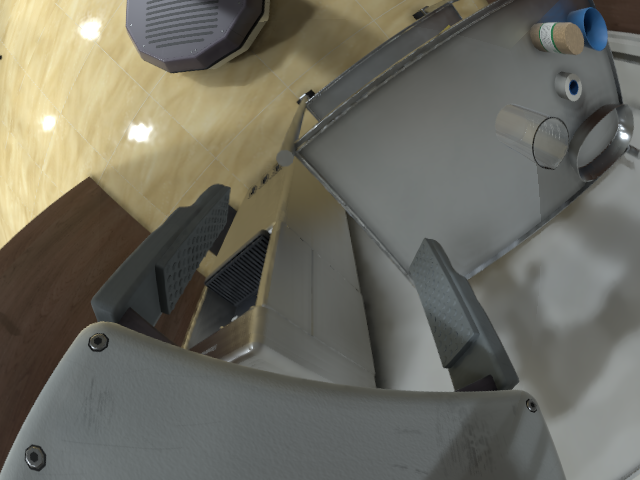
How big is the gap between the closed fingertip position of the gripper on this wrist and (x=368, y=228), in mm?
286

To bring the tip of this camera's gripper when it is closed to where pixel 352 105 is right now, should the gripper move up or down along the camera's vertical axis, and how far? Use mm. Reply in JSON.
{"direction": "up", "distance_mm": 161}

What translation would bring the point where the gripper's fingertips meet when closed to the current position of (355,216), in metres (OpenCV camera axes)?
(0.049, -0.029, 0.262)

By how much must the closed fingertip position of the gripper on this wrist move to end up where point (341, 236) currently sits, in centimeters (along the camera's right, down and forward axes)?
(6.7, -0.6, 77.4)

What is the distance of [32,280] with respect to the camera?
682mm

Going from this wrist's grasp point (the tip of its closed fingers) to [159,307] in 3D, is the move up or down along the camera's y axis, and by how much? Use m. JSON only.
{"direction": "down", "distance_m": 0.028}

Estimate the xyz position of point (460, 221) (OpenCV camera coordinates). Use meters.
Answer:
(0.234, -0.031, 0.429)

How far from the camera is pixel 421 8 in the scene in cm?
77.4

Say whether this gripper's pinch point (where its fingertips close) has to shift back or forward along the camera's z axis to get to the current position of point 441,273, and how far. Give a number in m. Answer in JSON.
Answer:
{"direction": "back", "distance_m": 0.026}

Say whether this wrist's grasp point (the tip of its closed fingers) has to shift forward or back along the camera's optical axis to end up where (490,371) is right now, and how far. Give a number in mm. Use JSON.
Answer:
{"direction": "back", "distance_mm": 71}

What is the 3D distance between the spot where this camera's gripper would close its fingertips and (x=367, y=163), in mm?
258

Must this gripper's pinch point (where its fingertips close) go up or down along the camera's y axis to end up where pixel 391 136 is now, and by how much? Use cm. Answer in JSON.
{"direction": "up", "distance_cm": 13.4}

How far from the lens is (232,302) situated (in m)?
0.726

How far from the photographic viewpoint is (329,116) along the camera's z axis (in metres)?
0.338

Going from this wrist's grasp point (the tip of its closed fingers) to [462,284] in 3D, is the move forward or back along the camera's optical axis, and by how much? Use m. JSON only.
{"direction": "back", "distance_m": 0.034}

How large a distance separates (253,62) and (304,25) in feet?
0.827

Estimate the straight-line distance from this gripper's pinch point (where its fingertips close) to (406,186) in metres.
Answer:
0.287

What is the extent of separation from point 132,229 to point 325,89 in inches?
47.63

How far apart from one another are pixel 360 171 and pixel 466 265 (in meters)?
0.283

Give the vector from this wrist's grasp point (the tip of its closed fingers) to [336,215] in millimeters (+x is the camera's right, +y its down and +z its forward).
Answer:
(57, -84, 871)
